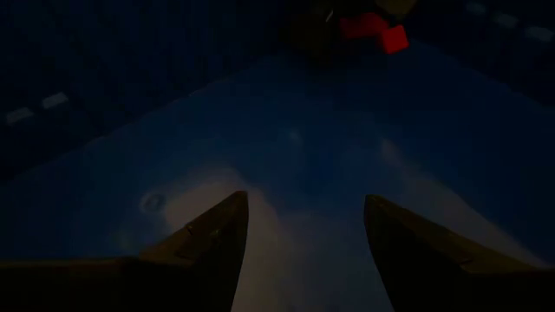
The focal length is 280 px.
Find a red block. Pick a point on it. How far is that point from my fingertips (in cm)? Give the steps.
Where the fingertips would meet: pixel (305, 205), depth ≈ 10.9 cm
Red block: pixel (392, 38), depth ≈ 35.2 cm
Forward = object depth − fingertip depth = 35.2 − 10.9 = 24.3 cm
Right of the fingertips ≈ 13.3 cm
Down from the fingertips ≈ -16.9 cm
Distance = √(forward² + right² + down²) = √(24.3² + 13.3² + (-16.9)²) = 32.4 cm
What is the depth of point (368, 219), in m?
0.10
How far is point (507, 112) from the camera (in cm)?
28.1
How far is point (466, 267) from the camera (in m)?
0.06
